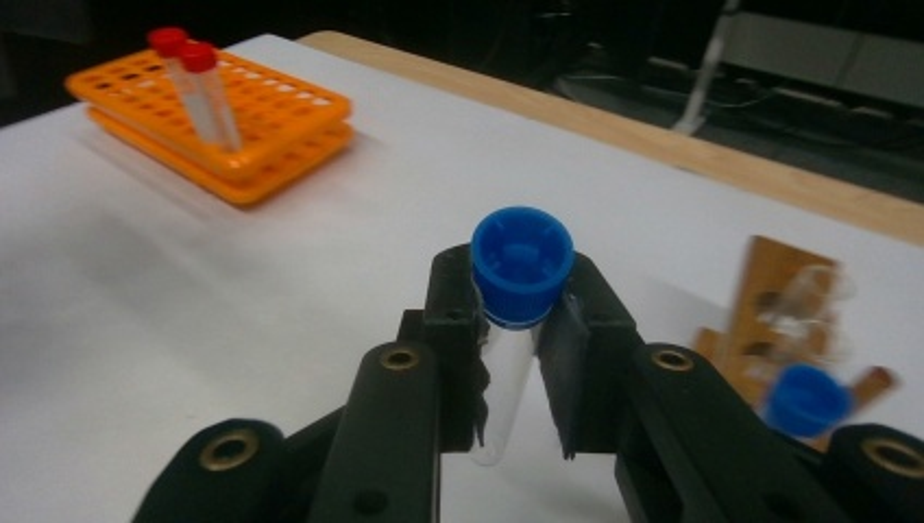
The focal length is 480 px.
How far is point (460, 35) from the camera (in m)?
1.560
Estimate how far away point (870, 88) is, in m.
1.333
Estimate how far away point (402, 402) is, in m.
0.060
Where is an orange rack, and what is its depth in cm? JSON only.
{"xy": [290, 114], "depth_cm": 37.6}
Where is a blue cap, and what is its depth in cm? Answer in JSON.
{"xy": [521, 240], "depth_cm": 8.4}
